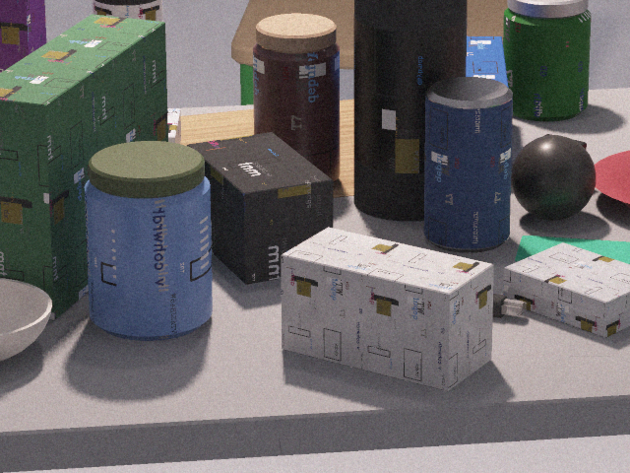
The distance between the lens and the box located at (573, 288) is 6.0 ft.
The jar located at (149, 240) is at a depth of 5.9 ft.
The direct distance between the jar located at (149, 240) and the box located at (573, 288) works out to 1.0 ft.
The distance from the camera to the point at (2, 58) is 7.2 ft.
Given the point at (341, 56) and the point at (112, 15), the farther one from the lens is the point at (341, 56).
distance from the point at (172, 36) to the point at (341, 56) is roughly 5.4 ft
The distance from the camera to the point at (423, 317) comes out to 5.7 ft.
